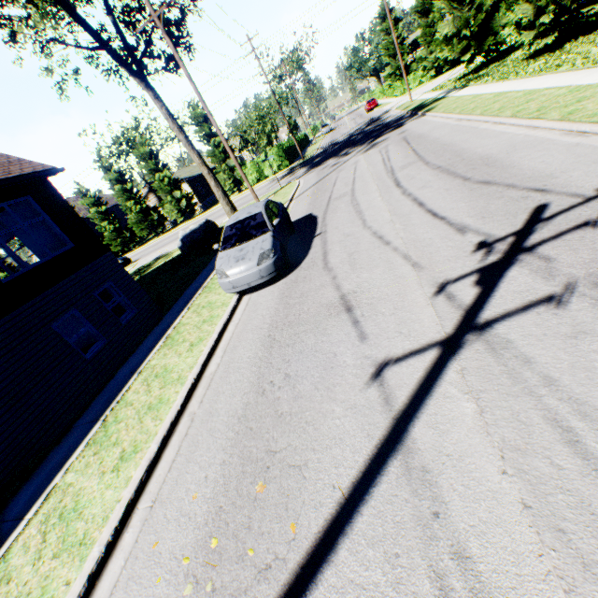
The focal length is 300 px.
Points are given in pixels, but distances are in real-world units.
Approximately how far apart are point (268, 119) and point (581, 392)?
69152 millimetres

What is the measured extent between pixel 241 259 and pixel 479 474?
21.6 feet

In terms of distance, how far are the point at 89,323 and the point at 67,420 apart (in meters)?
3.29

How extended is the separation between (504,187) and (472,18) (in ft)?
83.6

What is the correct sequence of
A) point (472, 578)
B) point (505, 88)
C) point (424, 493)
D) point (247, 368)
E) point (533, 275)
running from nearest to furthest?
1. point (472, 578)
2. point (424, 493)
3. point (533, 275)
4. point (247, 368)
5. point (505, 88)

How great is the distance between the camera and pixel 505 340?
11.0 ft

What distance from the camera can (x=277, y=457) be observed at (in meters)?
3.53

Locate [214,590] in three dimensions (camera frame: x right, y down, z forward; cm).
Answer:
(-76, 263, 270)

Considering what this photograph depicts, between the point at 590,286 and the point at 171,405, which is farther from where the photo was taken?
the point at 171,405

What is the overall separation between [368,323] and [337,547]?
114 inches

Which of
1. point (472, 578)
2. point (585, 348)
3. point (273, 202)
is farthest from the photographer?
point (273, 202)

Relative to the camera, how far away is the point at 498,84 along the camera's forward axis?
1544 cm

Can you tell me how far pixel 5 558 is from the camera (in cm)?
414

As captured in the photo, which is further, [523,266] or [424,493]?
[523,266]

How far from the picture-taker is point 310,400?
4.00 metres

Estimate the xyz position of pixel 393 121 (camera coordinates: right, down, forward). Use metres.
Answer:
(7.62, -14.22, 24.02)

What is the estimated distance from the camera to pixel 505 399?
111 inches

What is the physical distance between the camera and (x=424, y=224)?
663 cm

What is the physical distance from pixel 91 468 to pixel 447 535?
5338mm

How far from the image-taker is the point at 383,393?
354 cm

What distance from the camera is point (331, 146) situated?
3228 centimetres

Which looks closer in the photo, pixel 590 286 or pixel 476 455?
pixel 476 455

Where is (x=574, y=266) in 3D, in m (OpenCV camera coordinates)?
(3.44, -0.40, 3.74)
